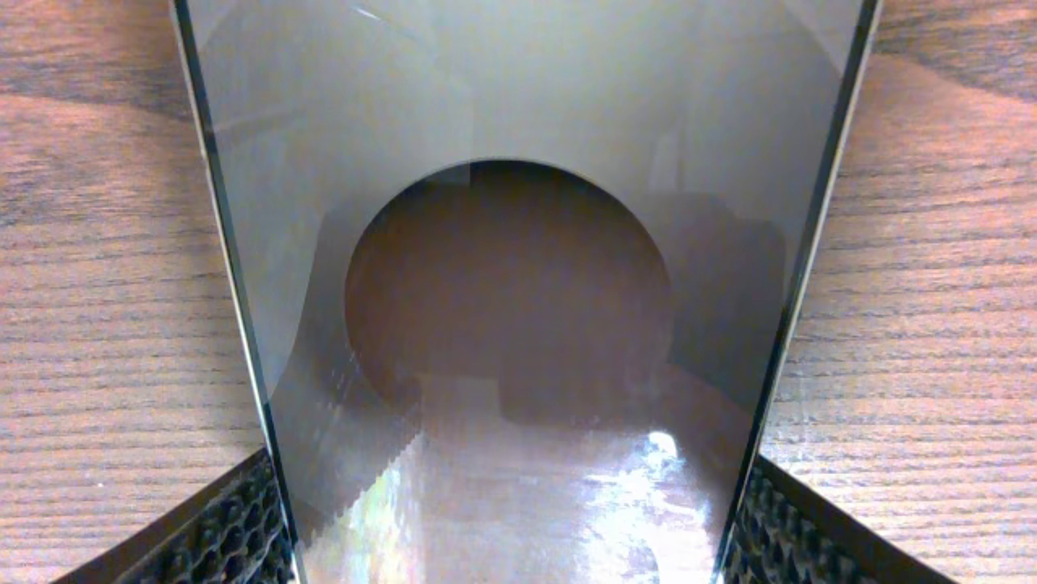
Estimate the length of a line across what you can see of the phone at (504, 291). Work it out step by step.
Real size ≈ 8.4 cm
Edge pixels: (234, 291), (802, 291)
Size in pixels = 802 − 234 = 568 px
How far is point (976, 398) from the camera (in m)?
0.087
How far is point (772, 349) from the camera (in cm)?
8.1
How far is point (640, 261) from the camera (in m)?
0.075
